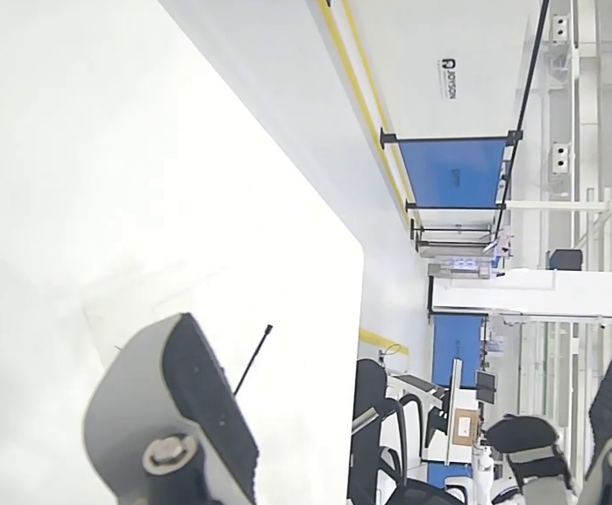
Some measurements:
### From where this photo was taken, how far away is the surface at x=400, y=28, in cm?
245.7 cm

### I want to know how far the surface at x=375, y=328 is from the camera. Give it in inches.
143.5 in

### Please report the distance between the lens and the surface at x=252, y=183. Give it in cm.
42.9 cm

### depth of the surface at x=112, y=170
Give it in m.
0.281 m

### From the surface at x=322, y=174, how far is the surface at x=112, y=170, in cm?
220.5 cm

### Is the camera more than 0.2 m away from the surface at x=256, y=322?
yes

